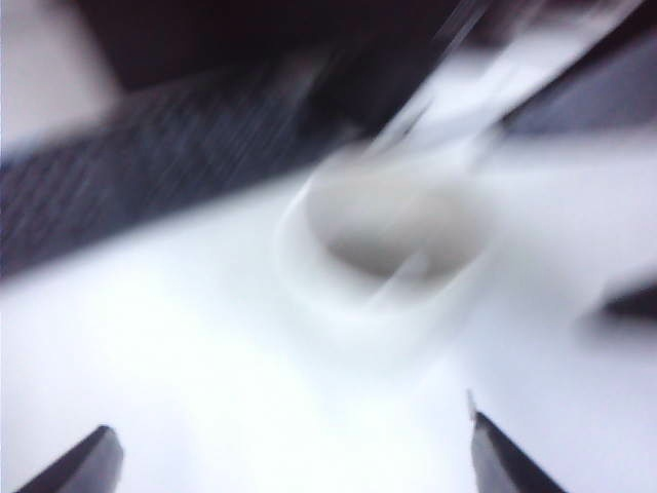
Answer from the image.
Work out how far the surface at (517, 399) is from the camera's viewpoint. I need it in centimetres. 26.9 centimetres
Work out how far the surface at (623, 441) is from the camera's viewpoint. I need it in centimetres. 25.2 centimetres
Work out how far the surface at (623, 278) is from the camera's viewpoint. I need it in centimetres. 31.6 centimetres
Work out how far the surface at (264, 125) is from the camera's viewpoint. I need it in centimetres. 39.4 centimetres
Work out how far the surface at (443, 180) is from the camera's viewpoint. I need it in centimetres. 38.3 centimetres
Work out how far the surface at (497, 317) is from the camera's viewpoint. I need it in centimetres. 30.2 centimetres
